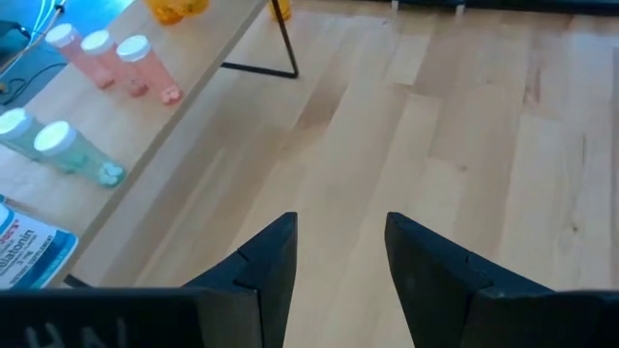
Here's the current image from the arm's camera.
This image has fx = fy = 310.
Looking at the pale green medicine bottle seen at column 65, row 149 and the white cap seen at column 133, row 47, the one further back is the white cap.
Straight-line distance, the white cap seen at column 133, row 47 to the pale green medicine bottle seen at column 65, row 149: 10cm.
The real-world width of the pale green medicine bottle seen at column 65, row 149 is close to 3cm.
